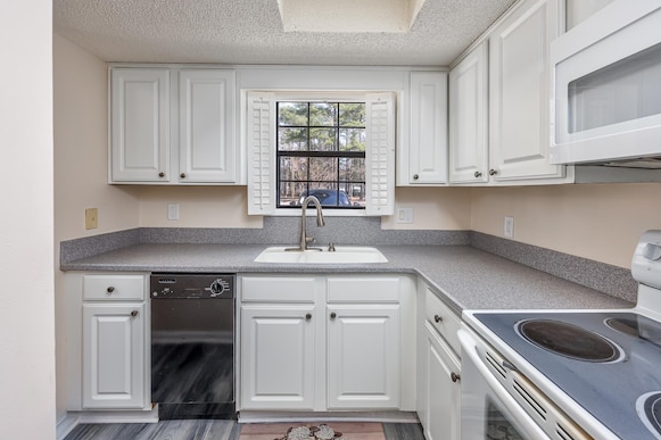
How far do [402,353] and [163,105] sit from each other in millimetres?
2016

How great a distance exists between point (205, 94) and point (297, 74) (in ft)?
1.93

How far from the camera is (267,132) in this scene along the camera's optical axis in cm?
224

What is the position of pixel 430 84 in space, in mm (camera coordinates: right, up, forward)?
(624, 846, 2080)

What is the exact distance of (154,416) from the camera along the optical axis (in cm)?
183

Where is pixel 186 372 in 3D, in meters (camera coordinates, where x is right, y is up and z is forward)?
(-0.76, -0.79, 1.77)

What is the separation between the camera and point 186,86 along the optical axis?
2061 mm

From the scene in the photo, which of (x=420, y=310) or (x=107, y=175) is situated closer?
(x=420, y=310)

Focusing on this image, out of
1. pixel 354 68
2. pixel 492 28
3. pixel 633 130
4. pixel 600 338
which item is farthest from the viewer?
pixel 354 68

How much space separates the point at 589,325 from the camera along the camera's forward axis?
95 centimetres

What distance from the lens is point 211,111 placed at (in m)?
2.08

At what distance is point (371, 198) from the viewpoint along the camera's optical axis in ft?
7.33

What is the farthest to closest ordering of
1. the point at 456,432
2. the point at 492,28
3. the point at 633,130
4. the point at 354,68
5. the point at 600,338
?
1. the point at 354,68
2. the point at 492,28
3. the point at 456,432
4. the point at 600,338
5. the point at 633,130

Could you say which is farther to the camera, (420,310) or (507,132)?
(420,310)

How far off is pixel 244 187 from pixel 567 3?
1935 mm

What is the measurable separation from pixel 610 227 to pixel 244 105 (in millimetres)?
1978

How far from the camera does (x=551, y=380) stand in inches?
27.4

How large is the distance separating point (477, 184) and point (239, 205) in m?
1.53

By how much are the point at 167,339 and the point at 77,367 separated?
0.50 meters

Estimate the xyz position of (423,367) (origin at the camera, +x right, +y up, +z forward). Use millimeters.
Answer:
(455, -721, 1654)

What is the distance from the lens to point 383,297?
1.76 meters

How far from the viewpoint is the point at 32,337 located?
2.20 feet

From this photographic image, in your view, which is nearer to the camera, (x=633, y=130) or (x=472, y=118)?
(x=633, y=130)
